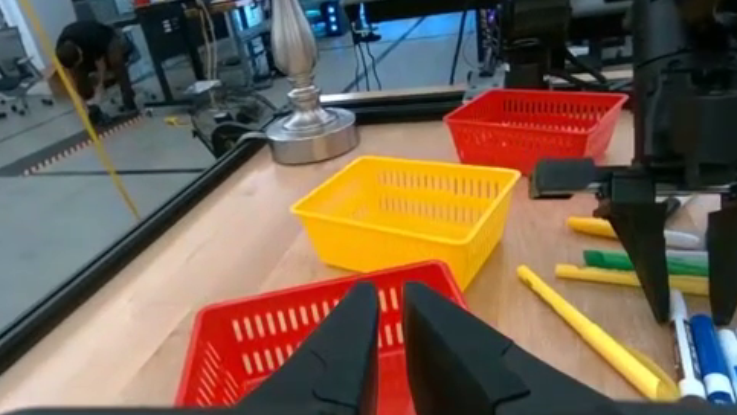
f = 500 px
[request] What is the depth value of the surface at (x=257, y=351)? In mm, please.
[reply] 309 mm
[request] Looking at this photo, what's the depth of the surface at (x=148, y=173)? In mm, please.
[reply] 3246 mm
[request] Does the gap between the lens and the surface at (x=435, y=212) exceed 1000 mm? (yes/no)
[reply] No
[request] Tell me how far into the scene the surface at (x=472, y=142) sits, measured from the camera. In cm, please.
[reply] 54.3 cm
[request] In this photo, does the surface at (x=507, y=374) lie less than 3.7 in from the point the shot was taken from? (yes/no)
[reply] Yes
